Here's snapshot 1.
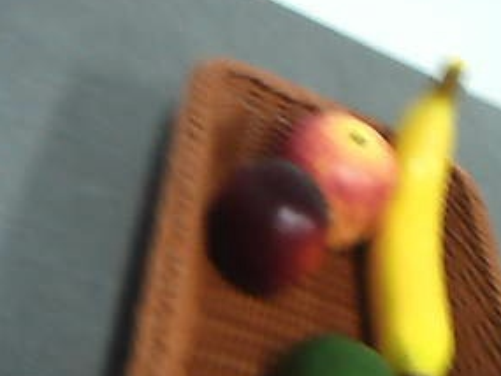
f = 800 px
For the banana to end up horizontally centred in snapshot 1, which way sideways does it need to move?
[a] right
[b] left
b
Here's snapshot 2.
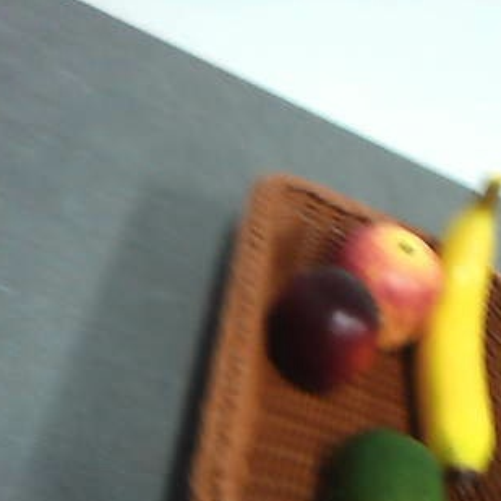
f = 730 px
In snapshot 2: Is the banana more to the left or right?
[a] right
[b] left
a
